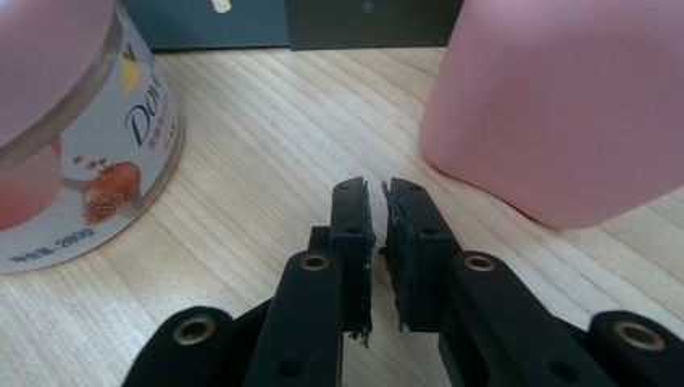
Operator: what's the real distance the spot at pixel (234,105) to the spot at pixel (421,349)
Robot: About 4.4 inches
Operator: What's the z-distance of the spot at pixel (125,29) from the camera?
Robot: About 3.8 inches
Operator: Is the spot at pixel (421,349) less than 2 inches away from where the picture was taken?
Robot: No
